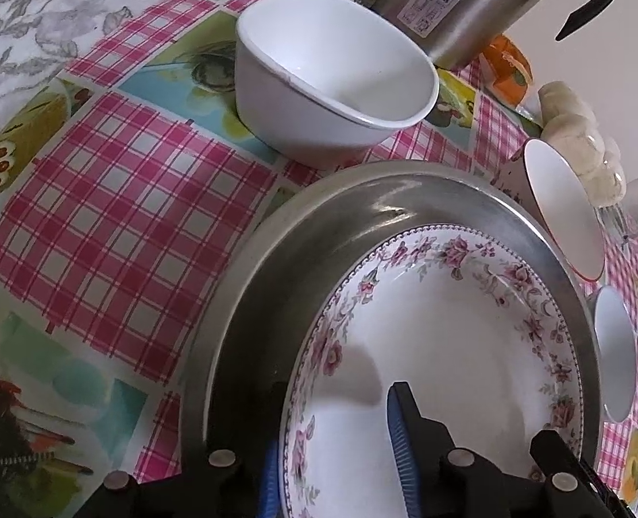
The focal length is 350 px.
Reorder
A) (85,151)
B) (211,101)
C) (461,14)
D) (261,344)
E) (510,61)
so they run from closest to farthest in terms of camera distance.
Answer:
(261,344)
(85,151)
(211,101)
(461,14)
(510,61)

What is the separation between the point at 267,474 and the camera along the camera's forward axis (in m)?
0.075

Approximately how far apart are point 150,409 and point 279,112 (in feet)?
0.480

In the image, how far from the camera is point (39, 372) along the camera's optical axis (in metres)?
0.112

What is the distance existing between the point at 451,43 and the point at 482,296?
269 mm

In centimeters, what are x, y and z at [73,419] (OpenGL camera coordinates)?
(-10.6, -6.3, -11.1)

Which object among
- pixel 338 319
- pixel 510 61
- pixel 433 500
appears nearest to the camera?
pixel 433 500

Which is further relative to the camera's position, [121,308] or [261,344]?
[121,308]

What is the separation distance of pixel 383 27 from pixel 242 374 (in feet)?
0.704

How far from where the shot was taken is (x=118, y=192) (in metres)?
0.153

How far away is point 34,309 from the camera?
120mm

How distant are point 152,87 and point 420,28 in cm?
25.1

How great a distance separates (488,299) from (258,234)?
0.408 feet

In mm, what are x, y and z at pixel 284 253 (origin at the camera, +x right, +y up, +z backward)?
(-11, 2, -114)

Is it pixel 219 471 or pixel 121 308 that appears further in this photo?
pixel 121 308

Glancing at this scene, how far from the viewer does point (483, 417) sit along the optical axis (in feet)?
0.514

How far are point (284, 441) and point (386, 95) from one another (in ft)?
0.672

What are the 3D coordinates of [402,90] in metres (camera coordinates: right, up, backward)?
(0.050, 0.106, -0.196)

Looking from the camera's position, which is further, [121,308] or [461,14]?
[461,14]

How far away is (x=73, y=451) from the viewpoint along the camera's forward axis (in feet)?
0.345

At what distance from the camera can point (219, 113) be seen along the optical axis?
19.1cm

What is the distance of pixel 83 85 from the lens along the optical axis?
163 millimetres

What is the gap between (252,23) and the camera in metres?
0.148
